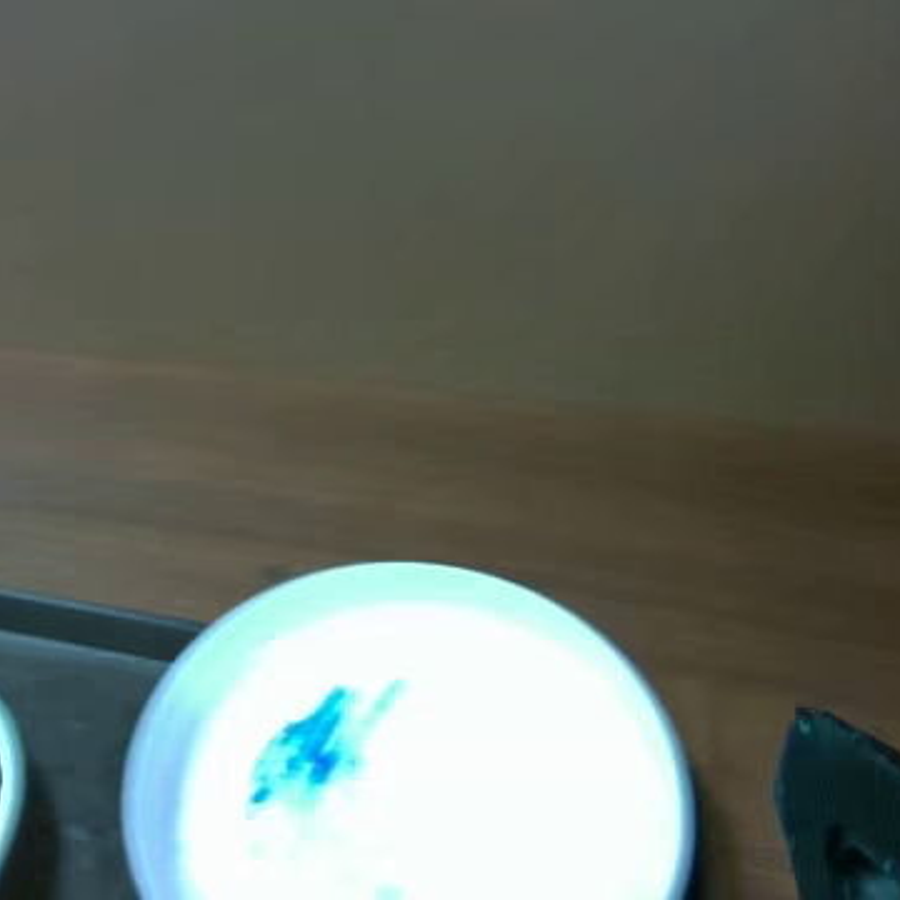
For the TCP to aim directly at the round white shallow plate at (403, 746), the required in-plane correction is 0.2 inches to the right and 6.1 inches down.
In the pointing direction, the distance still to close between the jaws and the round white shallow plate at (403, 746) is 6.2 inches.
